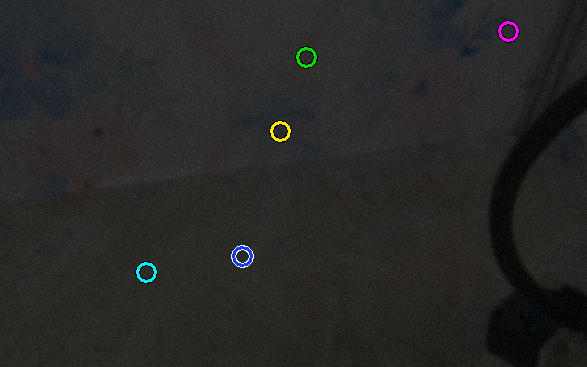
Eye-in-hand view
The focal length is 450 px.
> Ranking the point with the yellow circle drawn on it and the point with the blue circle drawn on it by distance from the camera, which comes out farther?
The point with the yellow circle drawn on it
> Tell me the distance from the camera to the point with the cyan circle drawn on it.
44.7 centimetres
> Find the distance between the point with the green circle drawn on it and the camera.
62.8 centimetres
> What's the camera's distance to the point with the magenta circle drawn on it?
73.9 centimetres
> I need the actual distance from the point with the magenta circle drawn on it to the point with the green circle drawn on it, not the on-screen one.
34.6 centimetres
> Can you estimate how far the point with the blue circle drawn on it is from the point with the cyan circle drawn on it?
10.0 centimetres
